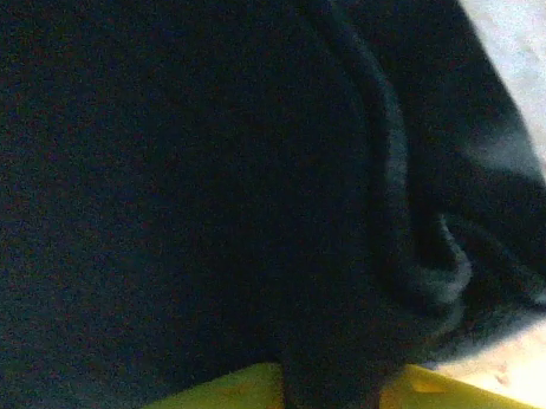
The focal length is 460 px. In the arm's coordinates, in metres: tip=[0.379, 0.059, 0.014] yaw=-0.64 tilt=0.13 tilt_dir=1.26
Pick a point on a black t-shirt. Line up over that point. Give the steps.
Black t-shirt: at (181, 162)
Spot straight below the gripper: (331, 385)
Offset right in the image ≈ -0.025 m
Offset up in the image ≈ 0.045 m
Image right, in the arm's axes = (cos(yaw), sin(yaw)) = (cos(-0.64), sin(-0.64)) = (0.802, -0.597)
Image up, in the arm's axes = (-sin(yaw), cos(yaw)) = (0.597, 0.802)
Move = offset right × image right + offset up × image up = -0.025 × (0.802, -0.597) + 0.045 × (0.597, 0.802) = (0.007, 0.051) m
Target = tip + move = (0.379, 0.059) + (0.007, 0.051) = (0.386, 0.110) m
Distance to move = √(0.007² + 0.051²) = 0.051 m
Lined up already (within 0.02 m)? 0.051 ≥ 0.02, so no
